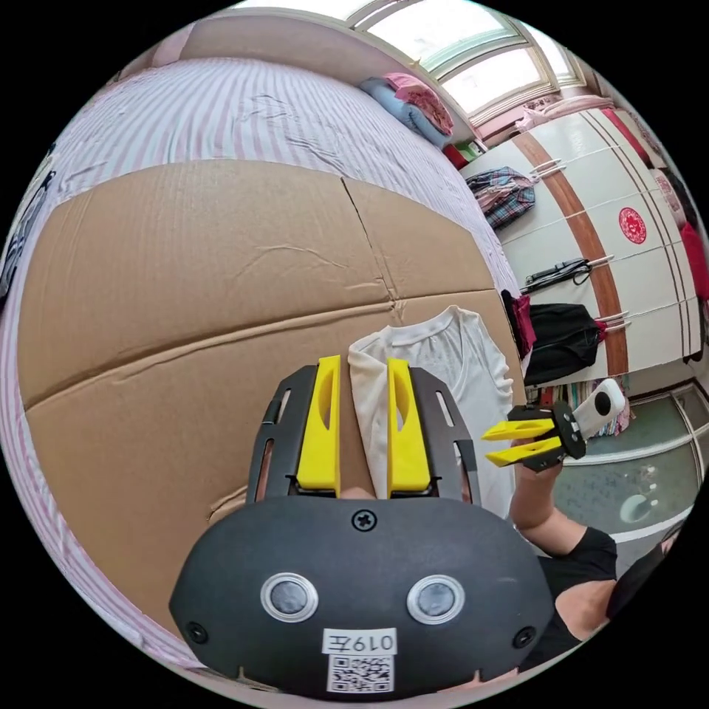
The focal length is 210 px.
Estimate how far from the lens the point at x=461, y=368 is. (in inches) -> 18.8 inches.
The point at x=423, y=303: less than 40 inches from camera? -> Yes.
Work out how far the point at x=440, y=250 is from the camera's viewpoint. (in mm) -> 561 millimeters.
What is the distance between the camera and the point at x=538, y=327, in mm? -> 1804 millimeters.
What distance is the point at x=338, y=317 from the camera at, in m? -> 0.302 meters.
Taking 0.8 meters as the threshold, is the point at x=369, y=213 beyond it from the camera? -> No.
